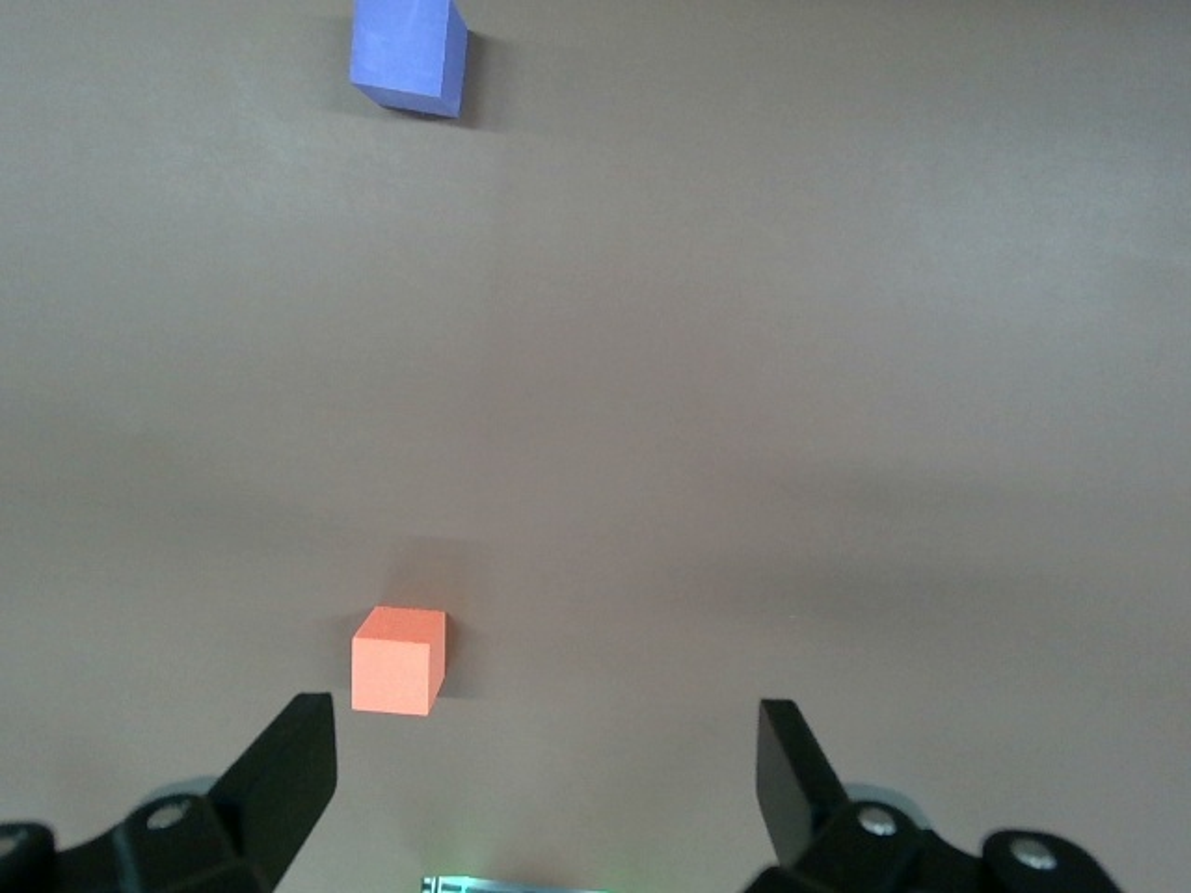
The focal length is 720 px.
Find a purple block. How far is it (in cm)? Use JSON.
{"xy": [408, 58], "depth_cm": 46.0}
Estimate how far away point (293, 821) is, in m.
0.131
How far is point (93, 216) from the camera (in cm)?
53.9
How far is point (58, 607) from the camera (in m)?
0.611
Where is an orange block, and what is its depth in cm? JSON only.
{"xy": [397, 661], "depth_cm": 55.9}
